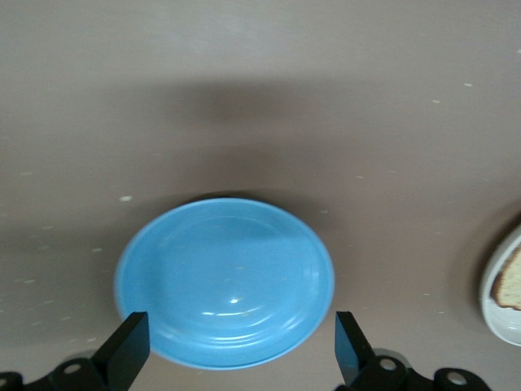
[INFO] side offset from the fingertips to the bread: Right 27.4 centimeters.
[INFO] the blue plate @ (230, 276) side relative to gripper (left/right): Left.
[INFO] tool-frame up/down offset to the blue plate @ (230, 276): Down 2.7 centimeters.
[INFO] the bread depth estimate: 34.0 centimeters.
